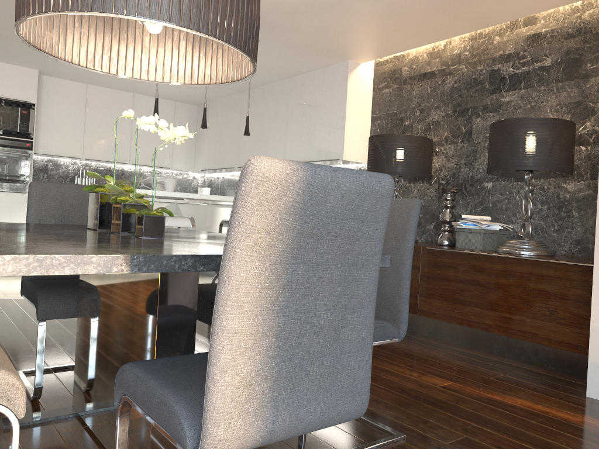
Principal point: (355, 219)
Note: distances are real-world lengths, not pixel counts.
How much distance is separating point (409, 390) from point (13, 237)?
1.93 m

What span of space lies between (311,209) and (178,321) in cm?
77

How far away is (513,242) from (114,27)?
9.40ft

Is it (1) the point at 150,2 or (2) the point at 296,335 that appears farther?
(1) the point at 150,2

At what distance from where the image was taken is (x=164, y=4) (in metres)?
1.53

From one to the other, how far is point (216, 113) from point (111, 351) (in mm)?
6202

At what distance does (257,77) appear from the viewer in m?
6.18

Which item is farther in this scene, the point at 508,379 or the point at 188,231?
the point at 508,379

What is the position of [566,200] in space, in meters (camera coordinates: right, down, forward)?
(1.57, -0.14, 3.85)

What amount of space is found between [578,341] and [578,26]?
2.34m

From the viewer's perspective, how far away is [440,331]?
385 centimetres

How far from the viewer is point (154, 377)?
3.70 ft

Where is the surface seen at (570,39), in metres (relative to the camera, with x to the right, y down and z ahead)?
(1.62, -1.36, 3.88)

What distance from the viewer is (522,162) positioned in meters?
3.47

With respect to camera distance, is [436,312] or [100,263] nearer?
[100,263]

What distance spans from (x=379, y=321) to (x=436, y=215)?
116 inches

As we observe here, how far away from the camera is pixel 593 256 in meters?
3.68

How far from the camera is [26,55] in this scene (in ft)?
19.1

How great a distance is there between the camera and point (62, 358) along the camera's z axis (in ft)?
9.34

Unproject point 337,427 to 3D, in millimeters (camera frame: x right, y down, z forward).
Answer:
(-79, 860, 2124)

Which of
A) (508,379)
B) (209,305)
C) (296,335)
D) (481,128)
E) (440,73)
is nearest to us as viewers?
(296,335)

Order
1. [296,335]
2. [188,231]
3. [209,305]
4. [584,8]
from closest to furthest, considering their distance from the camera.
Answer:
[296,335] < [209,305] < [188,231] < [584,8]

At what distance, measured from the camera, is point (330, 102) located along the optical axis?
217 inches
